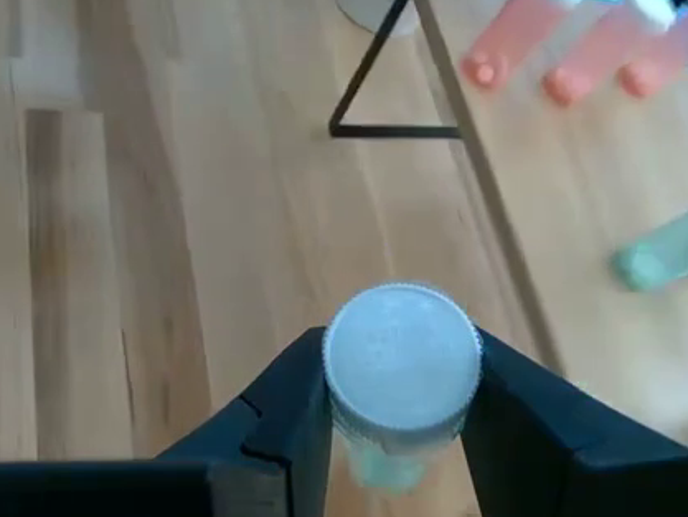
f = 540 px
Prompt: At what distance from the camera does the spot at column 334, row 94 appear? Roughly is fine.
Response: 43 cm

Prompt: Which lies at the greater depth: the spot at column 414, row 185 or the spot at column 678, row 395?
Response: The spot at column 414, row 185

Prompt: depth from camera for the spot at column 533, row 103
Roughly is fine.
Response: 28 cm

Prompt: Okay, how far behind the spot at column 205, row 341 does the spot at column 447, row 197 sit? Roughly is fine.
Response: 11 cm

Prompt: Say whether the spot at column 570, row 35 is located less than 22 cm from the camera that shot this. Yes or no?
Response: No

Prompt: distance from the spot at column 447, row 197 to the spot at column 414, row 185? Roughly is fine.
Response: 3 cm

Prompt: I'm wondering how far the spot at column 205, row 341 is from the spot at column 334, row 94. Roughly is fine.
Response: 22 cm

